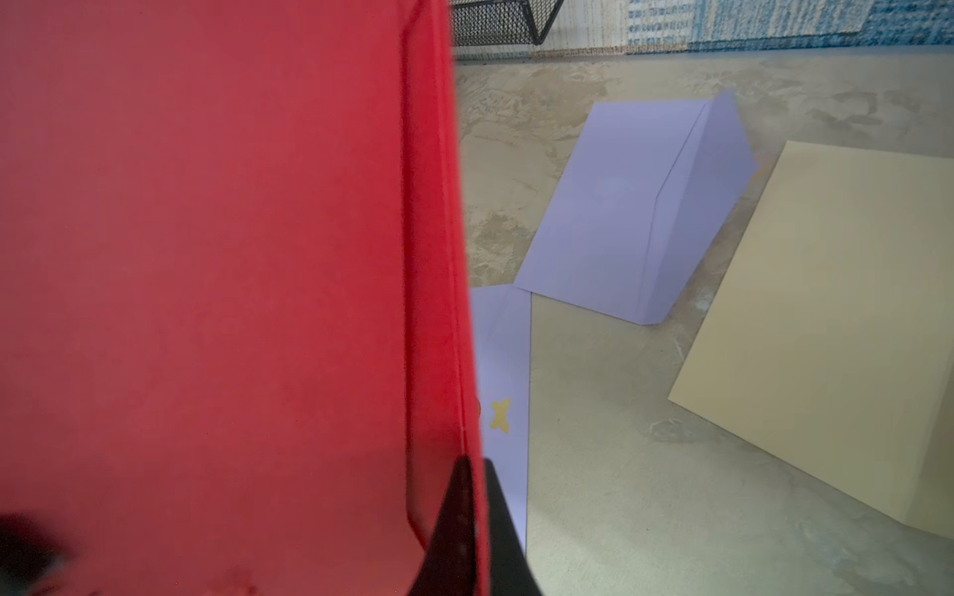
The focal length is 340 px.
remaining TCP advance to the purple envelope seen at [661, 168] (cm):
26
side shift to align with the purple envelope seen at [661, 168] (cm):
right: 17
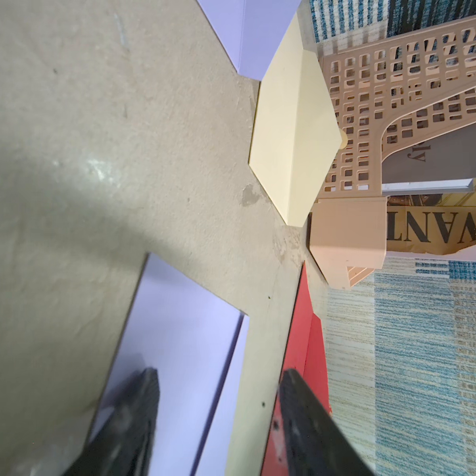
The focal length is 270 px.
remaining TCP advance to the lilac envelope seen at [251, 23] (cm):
14
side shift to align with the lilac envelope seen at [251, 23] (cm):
right: 2
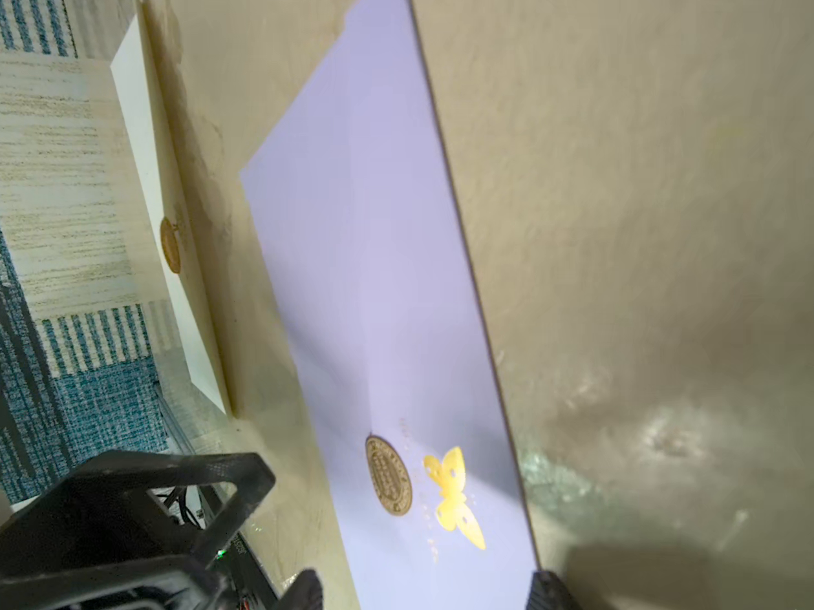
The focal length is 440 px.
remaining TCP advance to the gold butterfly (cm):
3
